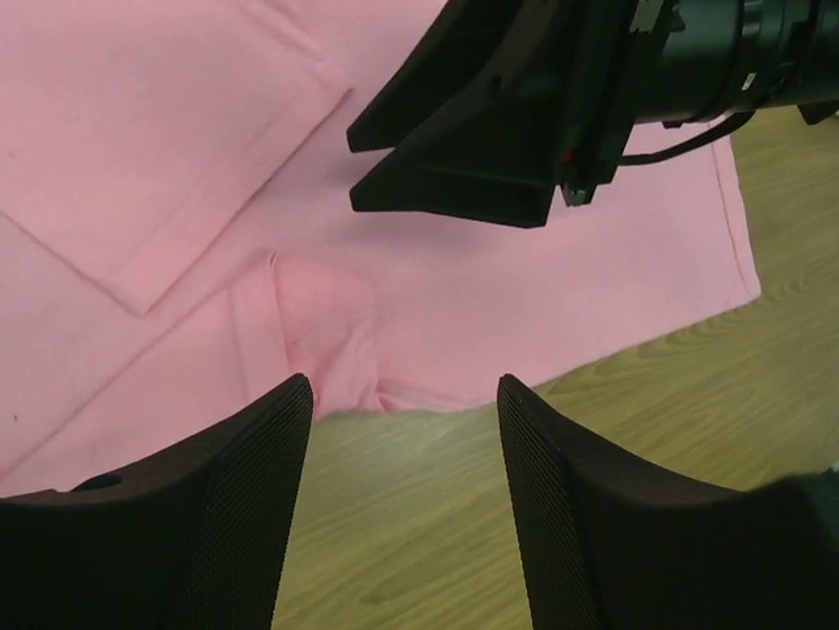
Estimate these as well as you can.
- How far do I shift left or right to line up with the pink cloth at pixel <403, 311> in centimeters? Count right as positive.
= -0.6
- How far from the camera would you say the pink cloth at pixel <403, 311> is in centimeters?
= 30.7
